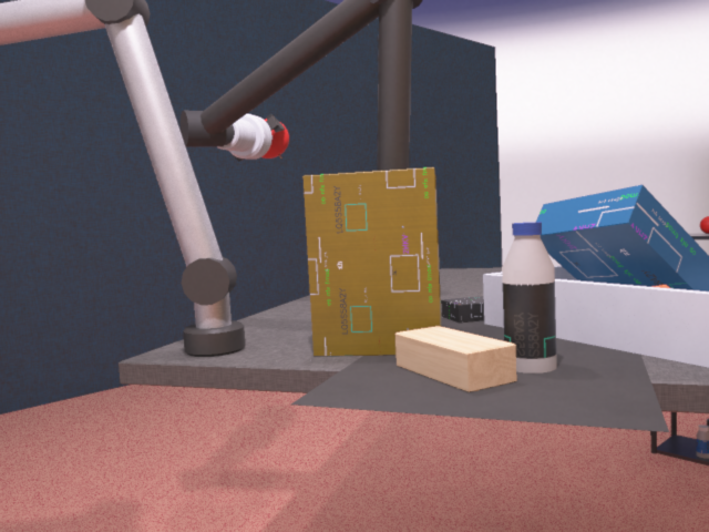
**Is the box located at <623, 241> or the point at <33, 463> the nearer one?
(1) the point at <33, 463>
(2) the box located at <623, 241>**
(2) the box located at <623, 241>

**Measure the straight-line distance from the point at <592, 491> to the box located at <623, 241>.
(1) 249.2 cm
(2) 139.6 cm
(3) 78.2 cm**
(2) 139.6 cm

**camera-to-point at <88, 487> minus camera-to-bottle located at <530, 300>?
(1) 79.4 cm
(2) 284.7 cm
(3) 150.3 cm
(4) 539.2 cm**
(3) 150.3 cm

**Find the real distance, not the image one, between the point at <88, 487> and the bottle located at <530, 300>.
(1) 201.8 cm
(2) 431.6 cm**
(1) 201.8 cm

**Depth of the block located at <456, 358> from the viewer?
(1) 34.4 cm
(2) 57.4 cm**
(2) 57.4 cm

**Need depth of the point at <706, 227> from the camera.
(1) 113.7 cm
(2) 203.1 cm**
(2) 203.1 cm

**how far between the point at <411, 2> and the block located at <456, 358>
(1) 26.6 cm
(2) 49.5 cm
(3) 92.1 cm
(4) 14.3 cm**
(2) 49.5 cm

